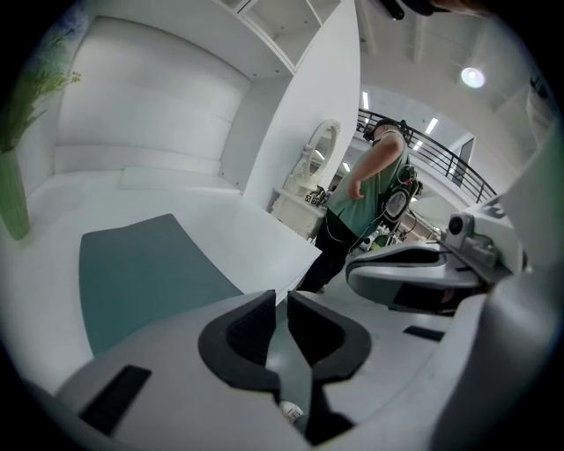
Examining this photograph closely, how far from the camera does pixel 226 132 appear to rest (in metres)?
0.529

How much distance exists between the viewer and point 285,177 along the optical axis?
1089 millimetres

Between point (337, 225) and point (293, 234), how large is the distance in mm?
576

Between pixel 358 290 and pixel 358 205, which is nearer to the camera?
pixel 358 290

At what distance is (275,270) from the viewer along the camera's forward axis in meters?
0.242

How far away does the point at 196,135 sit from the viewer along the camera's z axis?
0.440 metres

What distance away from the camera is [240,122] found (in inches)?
19.30

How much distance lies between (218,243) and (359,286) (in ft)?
0.748

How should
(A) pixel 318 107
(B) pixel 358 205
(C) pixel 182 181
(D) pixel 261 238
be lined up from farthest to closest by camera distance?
(A) pixel 318 107 → (B) pixel 358 205 → (C) pixel 182 181 → (D) pixel 261 238

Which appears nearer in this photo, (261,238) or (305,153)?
(261,238)

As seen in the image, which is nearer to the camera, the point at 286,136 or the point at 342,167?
the point at 286,136

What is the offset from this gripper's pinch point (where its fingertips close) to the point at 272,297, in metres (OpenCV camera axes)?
(-0.013, 0.000, -0.017)

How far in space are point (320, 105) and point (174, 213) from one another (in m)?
1.270

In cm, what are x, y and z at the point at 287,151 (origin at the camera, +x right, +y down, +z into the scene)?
(5.7, -55.5, 91.8)

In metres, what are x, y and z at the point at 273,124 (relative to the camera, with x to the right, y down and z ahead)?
(-0.024, -0.375, 0.421)

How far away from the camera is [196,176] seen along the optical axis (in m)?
0.461

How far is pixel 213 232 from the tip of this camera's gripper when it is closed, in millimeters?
204

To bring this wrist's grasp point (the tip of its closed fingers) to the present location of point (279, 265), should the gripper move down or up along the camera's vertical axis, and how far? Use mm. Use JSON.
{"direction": "down", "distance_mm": 27}

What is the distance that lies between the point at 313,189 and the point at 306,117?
58.9cm

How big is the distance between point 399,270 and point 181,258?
24.2cm

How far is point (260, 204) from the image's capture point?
1.040 meters

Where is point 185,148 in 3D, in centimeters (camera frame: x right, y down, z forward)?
(-39.1, -32.2, 43.6)

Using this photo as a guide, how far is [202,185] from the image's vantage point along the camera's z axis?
411mm

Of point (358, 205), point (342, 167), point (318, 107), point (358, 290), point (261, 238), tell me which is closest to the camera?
point (358, 290)

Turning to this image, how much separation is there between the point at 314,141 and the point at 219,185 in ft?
3.228

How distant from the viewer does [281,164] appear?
0.950m

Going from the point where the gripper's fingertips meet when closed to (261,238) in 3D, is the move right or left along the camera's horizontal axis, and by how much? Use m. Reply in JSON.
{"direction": "left", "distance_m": 0.053}
